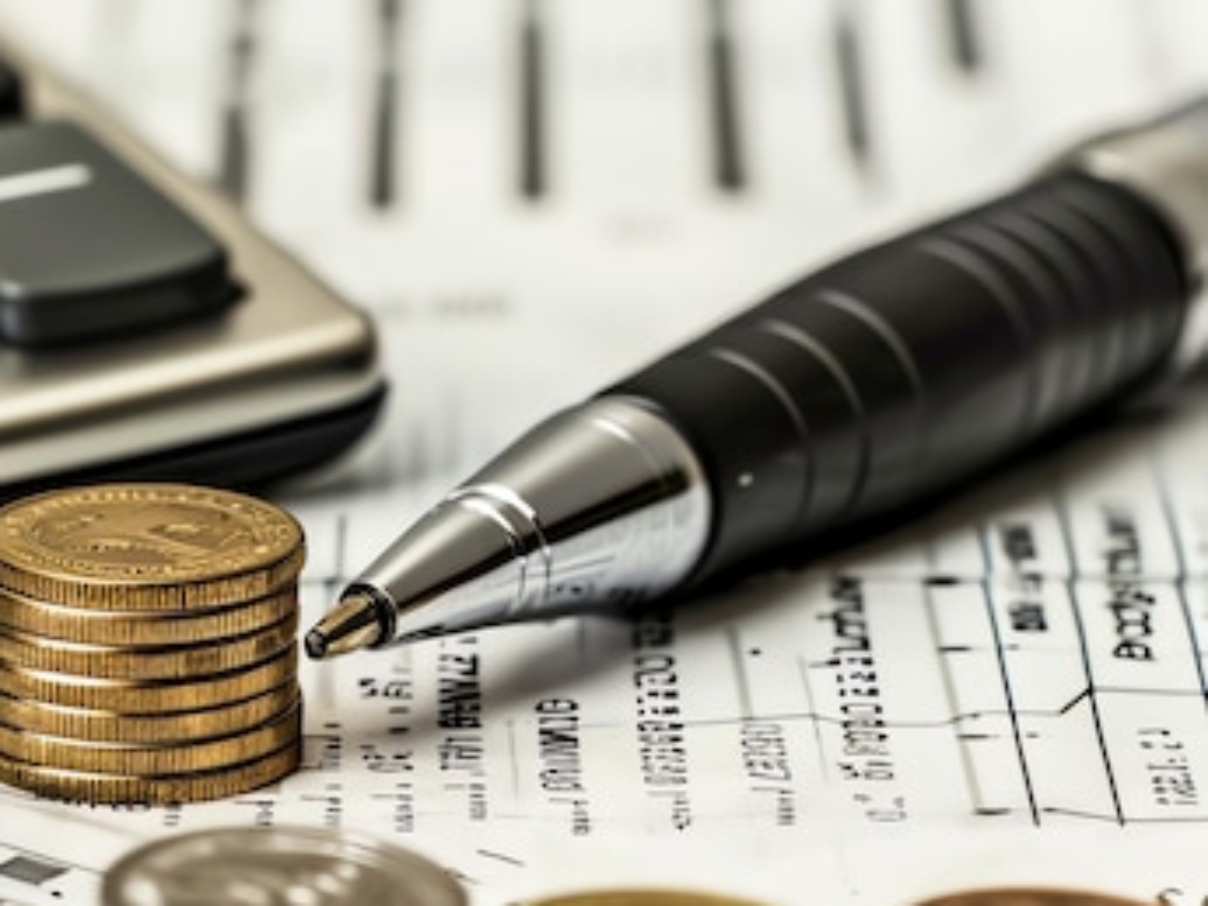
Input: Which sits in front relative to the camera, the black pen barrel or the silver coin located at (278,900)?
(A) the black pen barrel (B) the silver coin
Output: (B)
